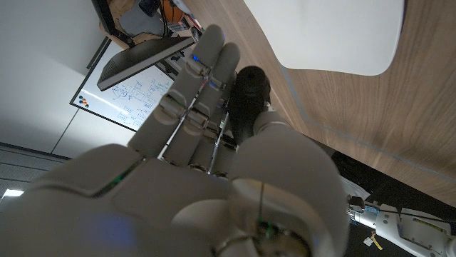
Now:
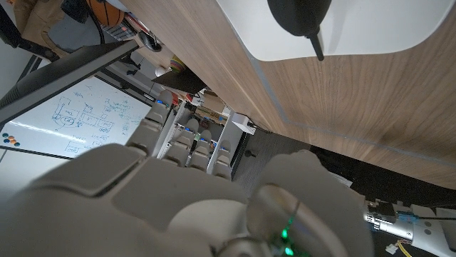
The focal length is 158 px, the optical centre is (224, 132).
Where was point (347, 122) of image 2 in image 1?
[356, 126]
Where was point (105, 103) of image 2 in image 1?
[151, 82]
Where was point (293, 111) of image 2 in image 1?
[312, 111]
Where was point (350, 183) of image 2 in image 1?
[368, 194]
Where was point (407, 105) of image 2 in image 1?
[398, 116]
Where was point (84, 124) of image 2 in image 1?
[133, 98]
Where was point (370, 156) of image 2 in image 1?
[381, 164]
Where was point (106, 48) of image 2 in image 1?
[171, 42]
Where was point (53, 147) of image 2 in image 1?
[109, 113]
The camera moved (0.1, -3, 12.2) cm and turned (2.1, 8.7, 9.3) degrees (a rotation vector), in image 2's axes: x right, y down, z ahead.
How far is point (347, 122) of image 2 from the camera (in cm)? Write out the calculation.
Match in image 1: (356, 126)
Lens distortion: small
Without the rotation = (356, 126) rotated by (-2.1, -8.7, -9.3) degrees = (318, 115)
Disparity in x = 318 − 347 = -29 px
Pixels from centre = 318 − 224 = 94 px
Depth = (focal length × move right − pixels from centre × move ahead) / disparity = (158 × 0.1 − 94 × 12.2) / (-29) = (15.8 − 1146.8) / (-29) = -1131 / (-29) = 39.0 cm
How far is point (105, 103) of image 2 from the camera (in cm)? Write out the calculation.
Match in image 1: (151, 82)
Lens distortion: small
Without the rotation = (151, 82) rotated by (-2.1, -8.7, -9.3) degrees = (113, 99)
Disparity in x = 113 − 105 = 8 px, too small to triangulate
Depth ≈ 161.9 cm
